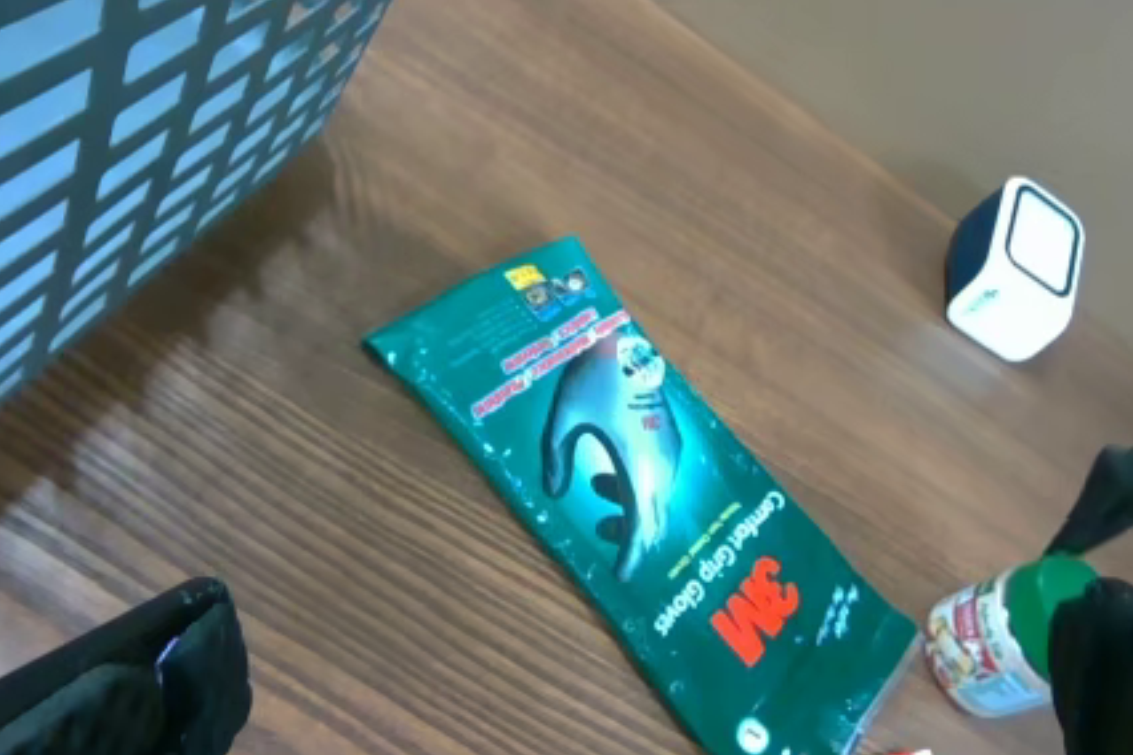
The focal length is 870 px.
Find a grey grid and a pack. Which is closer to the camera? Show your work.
Grey grid: at (11, 174), depth ~ 20.0 cm
Pack: at (769, 644), depth ~ 41.0 cm
Comparison: 20.0 < 41.0
Closer: grey grid
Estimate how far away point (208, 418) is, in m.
0.345
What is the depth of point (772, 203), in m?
0.654
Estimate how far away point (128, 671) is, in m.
0.076
